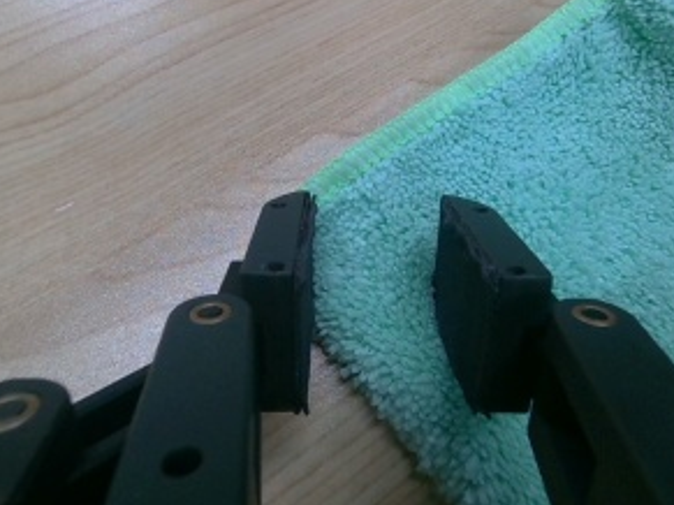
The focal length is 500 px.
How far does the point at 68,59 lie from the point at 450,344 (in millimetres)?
114

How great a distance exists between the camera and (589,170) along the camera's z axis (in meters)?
0.118

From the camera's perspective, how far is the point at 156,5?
13.5 cm

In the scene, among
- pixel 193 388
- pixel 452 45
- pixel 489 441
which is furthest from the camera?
pixel 452 45

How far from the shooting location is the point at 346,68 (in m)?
0.135

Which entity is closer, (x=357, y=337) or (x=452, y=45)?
(x=357, y=337)

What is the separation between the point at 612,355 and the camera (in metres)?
0.063

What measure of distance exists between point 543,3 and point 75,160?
0.464ft

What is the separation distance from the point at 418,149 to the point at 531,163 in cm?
2.8

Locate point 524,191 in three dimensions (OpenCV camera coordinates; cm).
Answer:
(4.3, -1.4, 11.3)

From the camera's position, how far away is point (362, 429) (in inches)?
4.03

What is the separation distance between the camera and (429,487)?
9.2 cm

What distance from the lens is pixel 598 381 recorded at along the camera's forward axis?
0.058 metres

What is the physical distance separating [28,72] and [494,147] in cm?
11.4

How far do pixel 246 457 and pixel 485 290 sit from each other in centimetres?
4.3

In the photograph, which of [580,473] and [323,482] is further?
[323,482]

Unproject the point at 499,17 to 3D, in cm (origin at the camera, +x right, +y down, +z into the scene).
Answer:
(4.9, -7.1, 14.9)

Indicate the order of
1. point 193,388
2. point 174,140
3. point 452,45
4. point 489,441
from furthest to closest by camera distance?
point 452,45
point 174,140
point 489,441
point 193,388

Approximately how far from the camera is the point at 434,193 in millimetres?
109

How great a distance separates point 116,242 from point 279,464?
0.191 feet

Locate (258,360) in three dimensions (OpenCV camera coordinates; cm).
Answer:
(-1.1, 1.5, 7.1)

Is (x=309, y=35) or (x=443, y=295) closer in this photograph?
(x=443, y=295)

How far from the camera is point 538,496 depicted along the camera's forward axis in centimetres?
9.0
